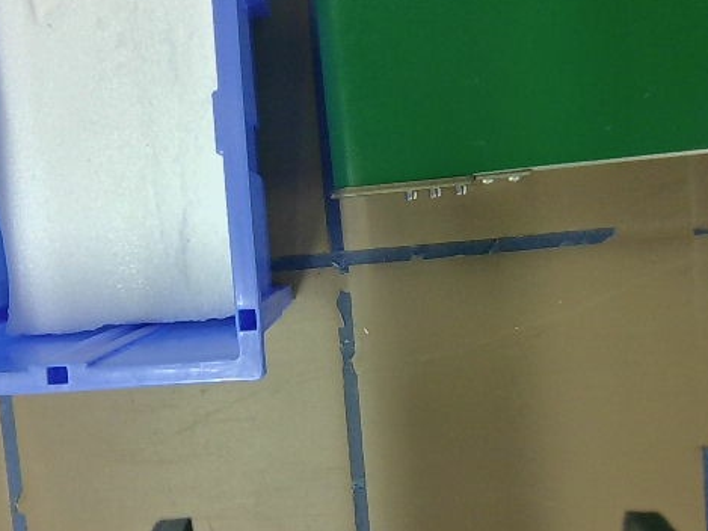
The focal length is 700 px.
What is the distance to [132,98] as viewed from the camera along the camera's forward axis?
1.430ft

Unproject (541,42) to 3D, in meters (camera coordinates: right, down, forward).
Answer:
(0.104, -0.124, 0.394)

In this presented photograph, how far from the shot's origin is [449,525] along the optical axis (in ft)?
1.578

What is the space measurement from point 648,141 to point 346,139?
6.67 inches

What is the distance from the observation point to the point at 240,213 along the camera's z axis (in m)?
0.337

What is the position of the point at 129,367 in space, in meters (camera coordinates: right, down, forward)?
(-0.109, 0.050, 0.339)

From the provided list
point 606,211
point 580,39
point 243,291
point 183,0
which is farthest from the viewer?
point 606,211

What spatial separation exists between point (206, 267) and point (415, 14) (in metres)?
0.196

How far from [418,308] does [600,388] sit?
0.441ft

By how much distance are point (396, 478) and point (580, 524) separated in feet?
0.428

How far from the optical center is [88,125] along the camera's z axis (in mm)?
436

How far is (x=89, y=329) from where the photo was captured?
0.444m

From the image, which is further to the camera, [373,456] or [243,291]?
[373,456]

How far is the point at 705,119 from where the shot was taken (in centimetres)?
39.5

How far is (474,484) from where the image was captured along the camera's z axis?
0.479 m

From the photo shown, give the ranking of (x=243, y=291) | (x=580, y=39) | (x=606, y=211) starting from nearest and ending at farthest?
(x=243, y=291) → (x=580, y=39) → (x=606, y=211)

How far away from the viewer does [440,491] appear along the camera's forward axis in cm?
48.0

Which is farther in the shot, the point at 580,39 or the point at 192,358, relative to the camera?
the point at 580,39

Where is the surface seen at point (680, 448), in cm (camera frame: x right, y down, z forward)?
(22.2, 12.5, 47.6)

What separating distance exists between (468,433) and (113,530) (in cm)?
25.7

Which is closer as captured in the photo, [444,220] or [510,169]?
[510,169]

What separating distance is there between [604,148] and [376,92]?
0.132 m

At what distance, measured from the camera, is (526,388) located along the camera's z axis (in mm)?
476
